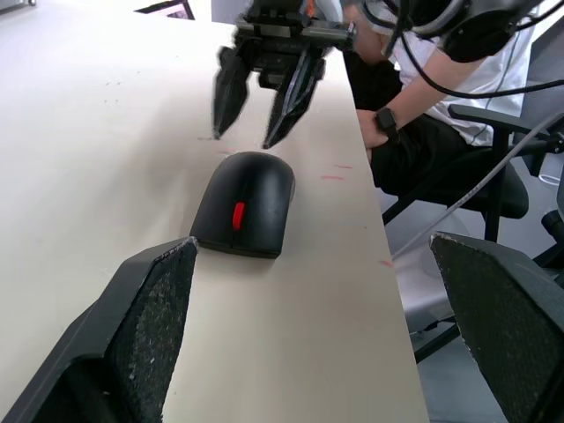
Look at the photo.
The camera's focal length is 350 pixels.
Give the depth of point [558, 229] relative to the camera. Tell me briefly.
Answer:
From where the picture was taken, point [558, 229] is about 58.4 centimeters away.
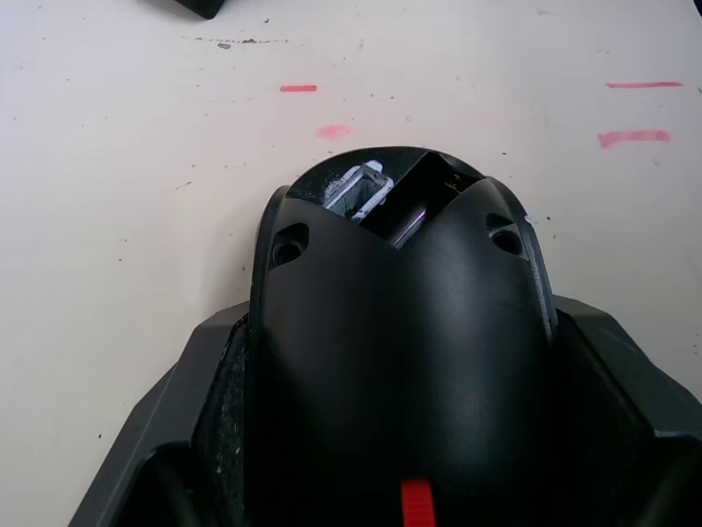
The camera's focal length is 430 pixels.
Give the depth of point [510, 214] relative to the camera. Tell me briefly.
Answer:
From where the picture was taken, point [510, 214] is about 9.1 centimeters away.
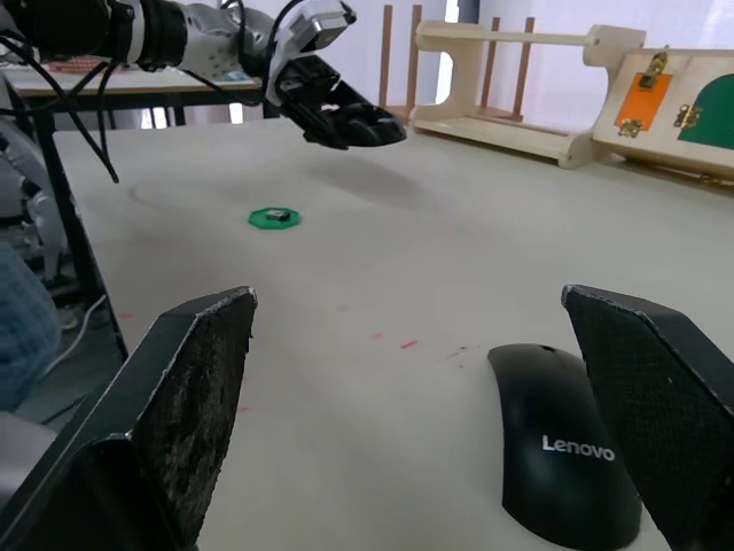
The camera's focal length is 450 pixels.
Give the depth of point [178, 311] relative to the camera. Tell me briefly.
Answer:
From where the picture was taken, point [178, 311] is about 7.7 centimeters away.
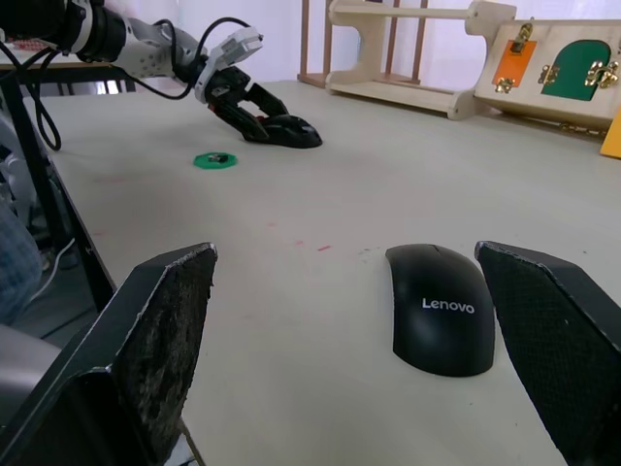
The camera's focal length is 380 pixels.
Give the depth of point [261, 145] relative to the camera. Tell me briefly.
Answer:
From where the picture was taken, point [261, 145] is about 50.2 centimeters away.
